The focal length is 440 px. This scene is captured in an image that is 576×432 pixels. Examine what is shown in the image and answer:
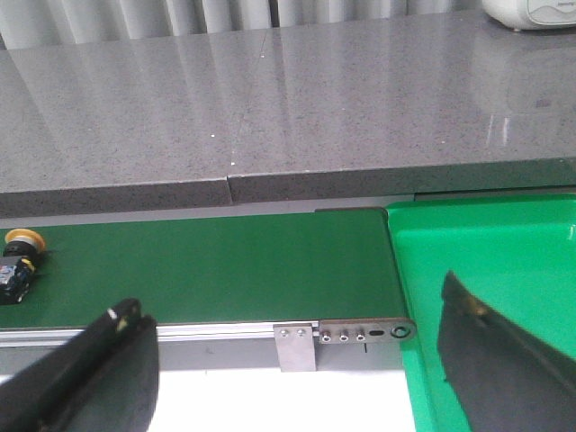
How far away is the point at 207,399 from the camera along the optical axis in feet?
1.34

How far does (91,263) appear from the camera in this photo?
464 millimetres

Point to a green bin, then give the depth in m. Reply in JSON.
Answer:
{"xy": [487, 253], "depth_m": 0.516}

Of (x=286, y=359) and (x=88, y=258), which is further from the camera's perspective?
(x=88, y=258)

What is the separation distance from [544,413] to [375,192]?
468 mm

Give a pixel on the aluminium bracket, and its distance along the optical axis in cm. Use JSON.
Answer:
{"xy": [296, 346], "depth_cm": 39.6}

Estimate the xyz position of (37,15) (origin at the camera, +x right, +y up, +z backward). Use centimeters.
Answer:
(-58.1, 44.5, -104.7)

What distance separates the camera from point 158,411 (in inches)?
15.91

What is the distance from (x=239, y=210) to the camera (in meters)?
0.55

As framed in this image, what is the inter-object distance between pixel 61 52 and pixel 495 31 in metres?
0.94

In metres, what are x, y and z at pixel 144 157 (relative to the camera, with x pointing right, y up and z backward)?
(-0.186, 0.064, -0.589)

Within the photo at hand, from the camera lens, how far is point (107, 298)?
0.42m

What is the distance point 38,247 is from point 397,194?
1.334 ft

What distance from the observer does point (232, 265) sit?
44.3cm

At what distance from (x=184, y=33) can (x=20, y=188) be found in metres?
0.65

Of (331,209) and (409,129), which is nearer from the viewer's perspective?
(331,209)

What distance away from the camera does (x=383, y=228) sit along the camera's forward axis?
46.7 centimetres

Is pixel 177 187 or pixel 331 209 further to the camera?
pixel 177 187

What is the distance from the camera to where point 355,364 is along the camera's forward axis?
42.1 cm
